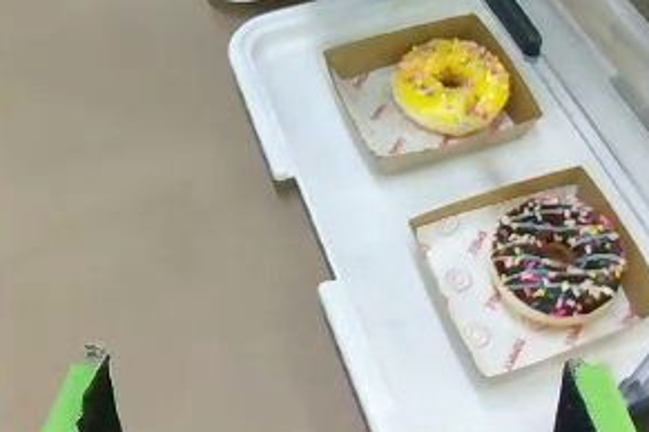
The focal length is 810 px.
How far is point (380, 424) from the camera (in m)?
0.48
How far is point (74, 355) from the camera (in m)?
0.55
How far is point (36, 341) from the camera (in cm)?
56.3
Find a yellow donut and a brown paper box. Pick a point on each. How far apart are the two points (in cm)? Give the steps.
Yellow donut: pixel (449, 83), depth ≈ 65.4 cm
Brown paper box: pixel (351, 61), depth ≈ 68.2 cm
Difference in the image plane ≈ 8.2 cm
Depth difference = 68.2 - 65.4 = 2.8 cm
Total distance = sqrt(difference in the image plane^2 + depth difference^2) = sqrt(8.2^2 + 2.8^2) = 8.7 cm
